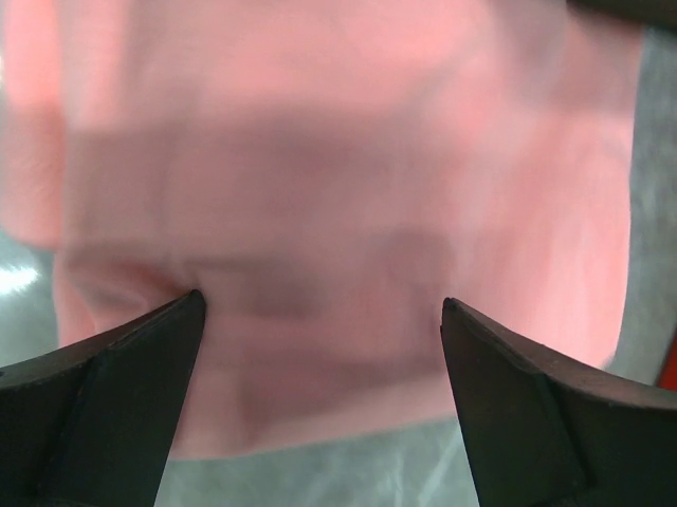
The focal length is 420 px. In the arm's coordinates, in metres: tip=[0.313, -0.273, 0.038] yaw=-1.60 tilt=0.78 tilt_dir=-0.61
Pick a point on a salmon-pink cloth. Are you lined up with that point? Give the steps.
Salmon-pink cloth: at (334, 166)
Spot straight below the gripper: (311, 298)
Offset right in the image ≈ 0.009 m
Offset up in the image ≈ 0.048 m
Image right, in the arm's axes = (cos(yaw), sin(yaw)) = (cos(-1.60), sin(-1.60)) = (-0.029, -1.000)
Image up, in the arm's axes = (-sin(yaw), cos(yaw)) = (1.000, -0.029)
Move = offset right × image right + offset up × image up = 0.009 × (-0.029, -1.000) + 0.048 × (1.000, -0.029) = (0.048, -0.010) m
New position = tip + move = (0.313, -0.273) + (0.048, -0.010) = (0.361, -0.283) m
Length of the move = √(0.048² + (-0.010)²) = 0.049 m
Lined up (within 0.02 m)? 0.049 ≥ 0.02, so no
